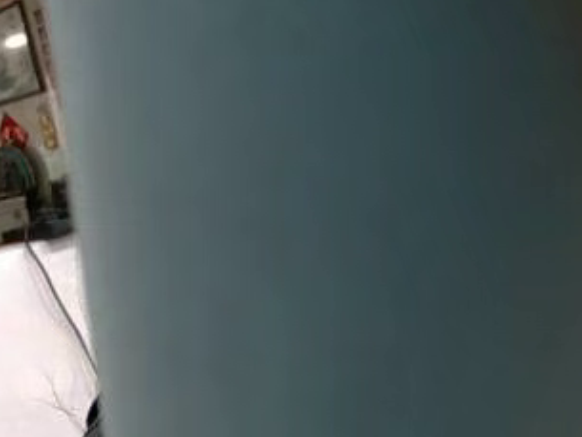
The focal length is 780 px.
- depth reading for point (x=338, y=231): 0.04 meters
- point (x=451, y=46) z-depth: 0.04 meters
- range to point (x=201, y=350): 0.05 meters
- estimated depth of point (x=203, y=69): 0.04 meters
- point (x=317, y=252) distance to camera: 0.04 meters
- camera range to point (x=401, y=266): 0.04 meters
- point (x=315, y=436) camera range: 0.05 meters
